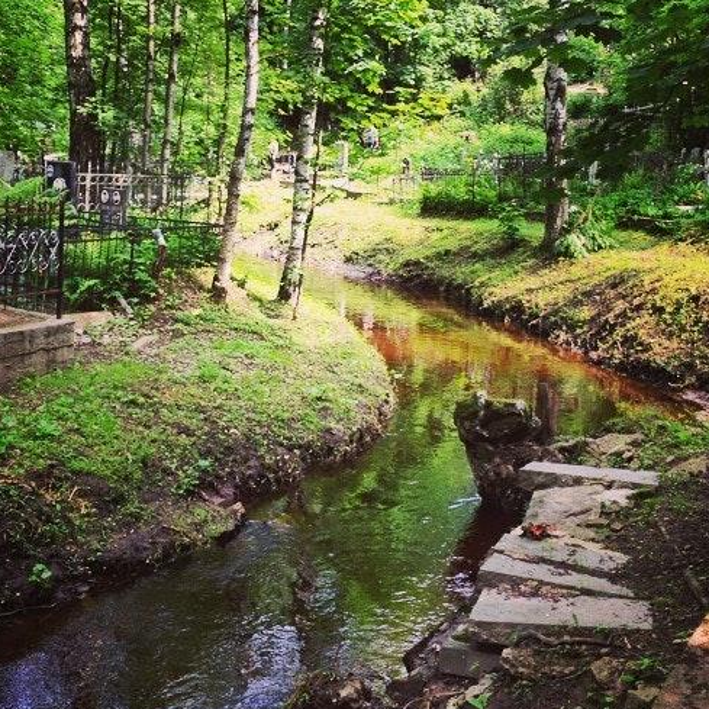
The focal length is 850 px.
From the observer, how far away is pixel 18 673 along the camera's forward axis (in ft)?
19.6

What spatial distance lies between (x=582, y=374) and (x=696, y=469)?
7.01 metres

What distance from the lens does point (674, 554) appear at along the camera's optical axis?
643 cm

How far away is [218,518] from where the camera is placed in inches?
334

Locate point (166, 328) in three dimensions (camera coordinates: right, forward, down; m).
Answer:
(-2.69, 12.16, -0.37)

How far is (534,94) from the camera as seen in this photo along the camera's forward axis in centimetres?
4161

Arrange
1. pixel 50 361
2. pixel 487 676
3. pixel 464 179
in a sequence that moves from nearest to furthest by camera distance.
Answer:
pixel 487 676
pixel 50 361
pixel 464 179

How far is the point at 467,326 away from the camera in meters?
19.3

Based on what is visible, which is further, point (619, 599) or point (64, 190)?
point (64, 190)

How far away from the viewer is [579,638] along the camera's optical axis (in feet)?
17.3

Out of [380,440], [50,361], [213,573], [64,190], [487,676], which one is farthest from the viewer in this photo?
[64,190]

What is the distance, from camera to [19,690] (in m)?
5.80

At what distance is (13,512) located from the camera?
7.03m

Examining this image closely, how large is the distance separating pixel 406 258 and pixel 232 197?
520 inches

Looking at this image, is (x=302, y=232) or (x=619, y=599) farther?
(x=302, y=232)

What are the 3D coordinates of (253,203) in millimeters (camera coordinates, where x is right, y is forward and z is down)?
(-2245, 18773, -3339)

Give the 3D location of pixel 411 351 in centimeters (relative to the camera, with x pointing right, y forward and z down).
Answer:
(112, 1682, -6)

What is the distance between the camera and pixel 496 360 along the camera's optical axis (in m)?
16.2

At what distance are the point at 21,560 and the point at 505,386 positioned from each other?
913cm

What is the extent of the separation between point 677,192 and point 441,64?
3064 centimetres

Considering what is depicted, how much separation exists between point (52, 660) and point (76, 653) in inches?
7.0

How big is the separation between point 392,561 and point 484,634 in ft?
8.38

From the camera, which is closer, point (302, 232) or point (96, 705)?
point (96, 705)
